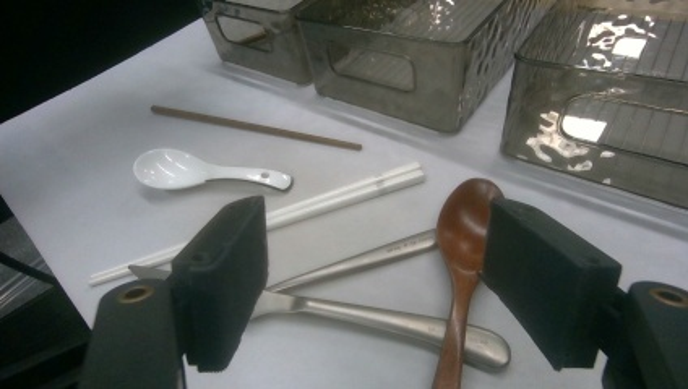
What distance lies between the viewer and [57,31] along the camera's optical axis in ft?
1.655

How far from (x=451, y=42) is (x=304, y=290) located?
0.180 m

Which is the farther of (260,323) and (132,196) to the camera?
(132,196)

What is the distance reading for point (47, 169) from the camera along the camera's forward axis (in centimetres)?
34.6

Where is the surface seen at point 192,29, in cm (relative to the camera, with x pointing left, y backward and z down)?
(22.5, -52.1, -24.5)

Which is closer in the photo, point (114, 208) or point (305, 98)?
point (114, 208)

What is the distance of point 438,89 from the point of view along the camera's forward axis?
0.830ft

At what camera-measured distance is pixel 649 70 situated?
0.965 feet

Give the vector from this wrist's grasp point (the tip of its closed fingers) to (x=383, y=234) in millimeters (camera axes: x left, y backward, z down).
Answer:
(-17, -118, 19)

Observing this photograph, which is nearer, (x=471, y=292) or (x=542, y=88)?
(x=471, y=292)

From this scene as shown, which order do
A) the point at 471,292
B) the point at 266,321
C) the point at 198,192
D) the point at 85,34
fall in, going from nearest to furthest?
the point at 471,292 → the point at 266,321 → the point at 198,192 → the point at 85,34

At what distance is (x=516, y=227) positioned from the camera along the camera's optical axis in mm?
85

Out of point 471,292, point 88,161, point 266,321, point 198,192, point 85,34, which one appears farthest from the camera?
point 85,34

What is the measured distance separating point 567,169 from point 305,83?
0.819ft

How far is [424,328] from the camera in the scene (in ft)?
0.597

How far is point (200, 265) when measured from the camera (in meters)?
0.066

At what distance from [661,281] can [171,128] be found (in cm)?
39.8

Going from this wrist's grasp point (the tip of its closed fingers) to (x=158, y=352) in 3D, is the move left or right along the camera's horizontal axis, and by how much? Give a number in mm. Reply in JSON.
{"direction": "left", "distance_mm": 36}

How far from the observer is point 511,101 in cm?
22.4

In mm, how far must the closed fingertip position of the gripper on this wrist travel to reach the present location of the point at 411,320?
98

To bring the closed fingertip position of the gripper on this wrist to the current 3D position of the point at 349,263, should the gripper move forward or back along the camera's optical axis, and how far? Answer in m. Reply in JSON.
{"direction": "forward", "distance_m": 0.104}

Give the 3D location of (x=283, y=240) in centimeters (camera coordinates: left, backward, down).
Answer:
(4.1, -24.1, 3.1)

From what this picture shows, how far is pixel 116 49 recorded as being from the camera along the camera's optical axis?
21.72 inches

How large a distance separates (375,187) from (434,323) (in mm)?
106

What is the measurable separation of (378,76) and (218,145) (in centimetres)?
15.8

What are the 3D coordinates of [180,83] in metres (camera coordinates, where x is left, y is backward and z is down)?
(0.193, -0.417, -0.132)

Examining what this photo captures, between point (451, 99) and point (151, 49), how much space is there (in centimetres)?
44.9
